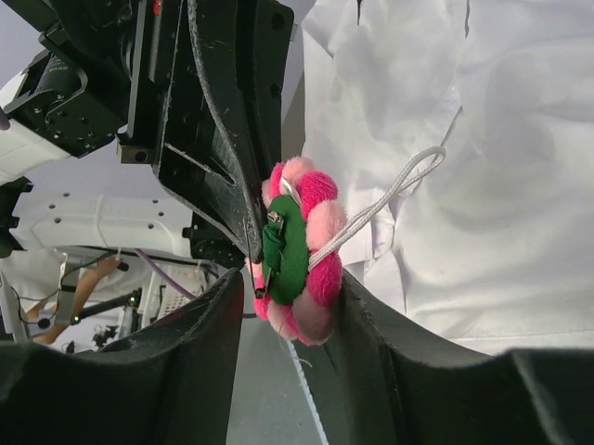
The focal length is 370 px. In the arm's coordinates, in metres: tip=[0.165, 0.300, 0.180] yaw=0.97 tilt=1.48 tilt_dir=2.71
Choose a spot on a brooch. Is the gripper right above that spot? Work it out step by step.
Brooch: at (299, 248)
Going straight down, the gripper lands at: (522, 322)
Gap right in the picture ≈ 0.022 m, after correcting for the viewing angle (in raw pixels, the point is left of the landing spot)
Gap up in the picture ≈ 0.001 m
Picture right, in the arm's axes = (cos(yaw), sin(yaw)) = (cos(0.97), sin(0.97)) = (0.565, 0.825)
Picture up, in the arm's axes = (-sin(yaw), cos(yaw)) = (-0.825, 0.565)
Move = gap right × picture right + gap up × picture up = 0.022 × (0.565, 0.825) + 0.001 × (-0.825, 0.565) = (0.012, 0.019) m
Target = tip + move = (0.165, 0.300) + (0.012, 0.019) = (0.177, 0.319) m
Distance to move = √(0.012² + 0.019²) = 0.022 m
Lined up (within 0.02 m)? 0.022 ≥ 0.02, so no
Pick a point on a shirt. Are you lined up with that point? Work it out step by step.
Shirt: at (483, 139)
Going straight down, the gripper lands at: (522, 322)
Gap right in the picture ≈ 0.027 m, after correcting for the viewing angle (in raw pixels, the point is left of the landing spot)
Gap up in the picture ≈ 0.111 m
Picture right, in the arm's axes = (cos(yaw), sin(yaw)) = (cos(0.97), sin(0.97)) = (0.565, 0.825)
Picture up, in the arm's axes = (-sin(yaw), cos(yaw)) = (-0.825, 0.565)
Move = gap right × picture right + gap up × picture up = 0.027 × (0.565, 0.825) + 0.111 × (-0.825, 0.565) = (-0.076, 0.085) m
Target = tip + move = (0.165, 0.300) + (-0.076, 0.085) = (0.089, 0.385) m
Distance to move = √((-0.076)² + 0.085²) = 0.114 m
Lined up (within 0.02 m)? 0.114 ≥ 0.02, so no
